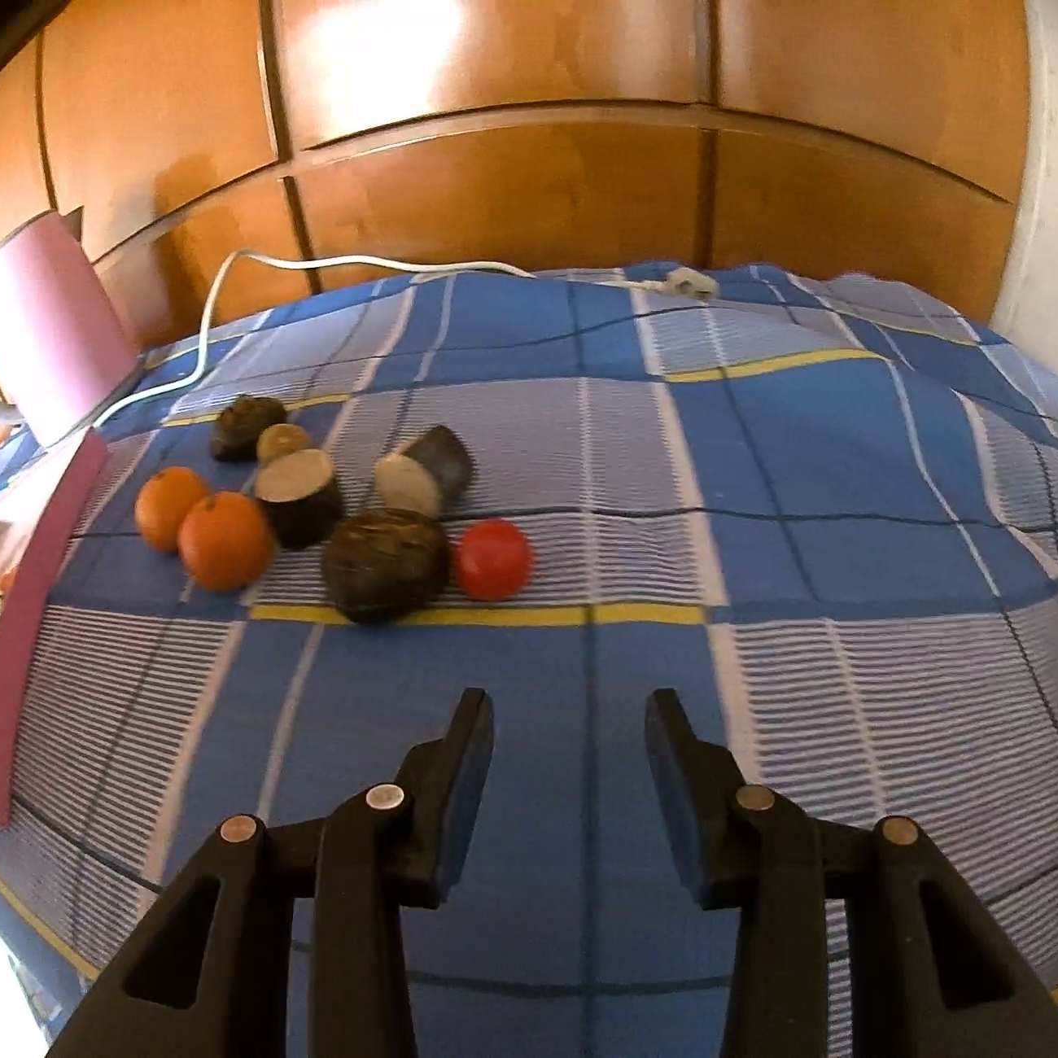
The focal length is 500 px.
For the red fruit at (496,556), the width is 2.4 cm.
As the crow flies, the red fruit at (496,556) to the blue checked cloth at (902,574) is 15.2 cm.
